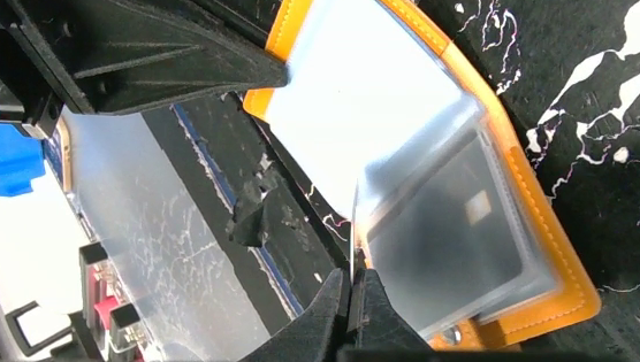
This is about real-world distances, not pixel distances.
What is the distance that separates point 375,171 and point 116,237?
555mm

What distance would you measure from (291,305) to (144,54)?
0.184 meters

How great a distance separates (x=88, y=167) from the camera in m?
0.681

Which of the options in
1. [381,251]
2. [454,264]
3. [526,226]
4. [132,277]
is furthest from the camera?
[132,277]

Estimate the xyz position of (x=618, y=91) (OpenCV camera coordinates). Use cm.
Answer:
(8.4, -2.5, 13.3)

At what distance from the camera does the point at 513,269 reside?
147 mm

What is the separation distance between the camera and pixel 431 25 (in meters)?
0.169

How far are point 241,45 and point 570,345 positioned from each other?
166 millimetres

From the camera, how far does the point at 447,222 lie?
172mm

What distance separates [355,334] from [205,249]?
0.349 meters

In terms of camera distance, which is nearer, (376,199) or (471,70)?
(471,70)

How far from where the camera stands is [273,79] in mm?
217

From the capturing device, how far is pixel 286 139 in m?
0.243

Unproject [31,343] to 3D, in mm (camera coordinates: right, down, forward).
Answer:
(-1034, 590, 1882)

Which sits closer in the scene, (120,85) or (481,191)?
(481,191)

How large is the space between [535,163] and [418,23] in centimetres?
6.1

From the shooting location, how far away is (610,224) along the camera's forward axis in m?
0.143

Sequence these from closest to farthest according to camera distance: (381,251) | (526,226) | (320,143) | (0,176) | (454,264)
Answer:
(526,226) → (454,264) → (381,251) → (320,143) → (0,176)

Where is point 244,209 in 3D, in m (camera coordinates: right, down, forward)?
(-0.047, 0.019, 0.327)

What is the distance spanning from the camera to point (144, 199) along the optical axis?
523mm

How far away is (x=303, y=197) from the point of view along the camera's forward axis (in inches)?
11.35

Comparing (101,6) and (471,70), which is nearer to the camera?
(471,70)

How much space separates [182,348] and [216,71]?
1.527 ft
